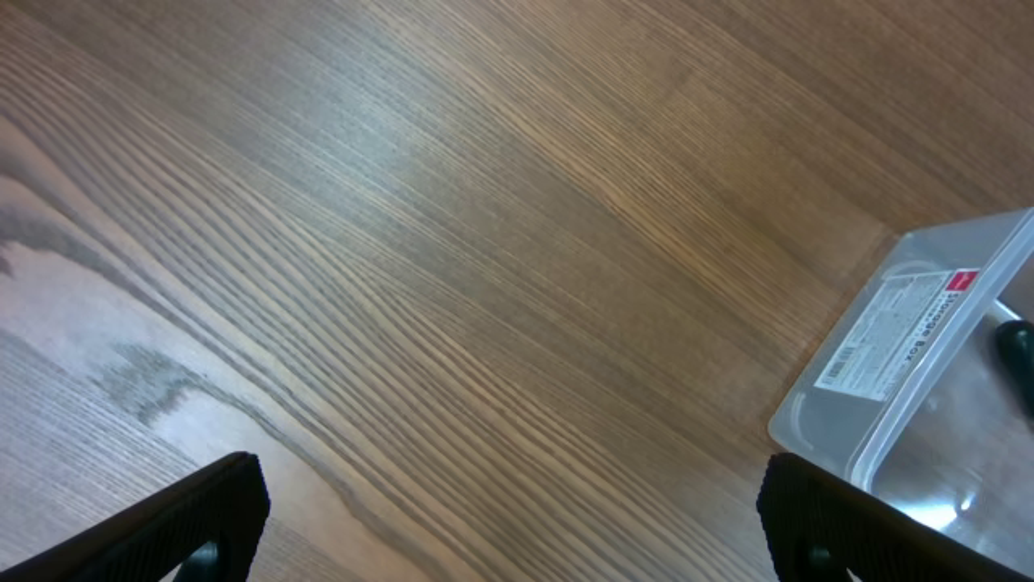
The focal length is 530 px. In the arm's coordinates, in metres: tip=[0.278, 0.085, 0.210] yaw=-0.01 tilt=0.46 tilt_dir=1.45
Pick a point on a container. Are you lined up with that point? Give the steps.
Container: at (902, 414)
Where the gripper would land: (492, 347)
Error right in the picture: about 0.174 m
Error up in the picture: about -0.016 m
Picture right, in the arm's axes = (cos(yaw), sin(yaw)) = (cos(-0.01), sin(-0.01)) = (1.000, -0.010)
Picture up, in the arm's axes = (-sin(yaw), cos(yaw)) = (0.010, 1.000)
Move = error right * picture right + error up * picture up = 0.174 * (1.000, -0.010) + (-0.016) * (0.010, 1.000) = (0.174, -0.018) m
New position = tip + move = (0.278, 0.085) + (0.174, -0.018) = (0.452, 0.067) m
Length of the move = sqrt(0.174^2 + (-0.018)^2) = 0.175 m
Lined up (within 0.02 m)? 0.175 >= 0.02, so no
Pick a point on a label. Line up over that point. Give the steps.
Label: at (881, 348)
Where the gripper would land: (492, 347)
Error right in the picture: about 0.197 m
Error up in the picture: about 0.007 m
Picture right, in the arm's axes = (cos(yaw), sin(yaw)) = (cos(-0.01), sin(-0.01)) = (1.000, -0.010)
Picture up, in the arm's axes = (-sin(yaw), cos(yaw)) = (0.010, 1.000)
Move = error right * picture right + error up * picture up = 0.197 * (1.000, -0.010) + 0.007 * (0.010, 1.000) = (0.197, 0.005) m
New position = tip + move = (0.278, 0.085) + (0.197, 0.005) = (0.475, 0.090) m
Length of the move = sqrt(0.197^2 + 0.005^2) = 0.197 m
Lined up before moving (within 0.02 m)? 0.197 >= 0.02, so no
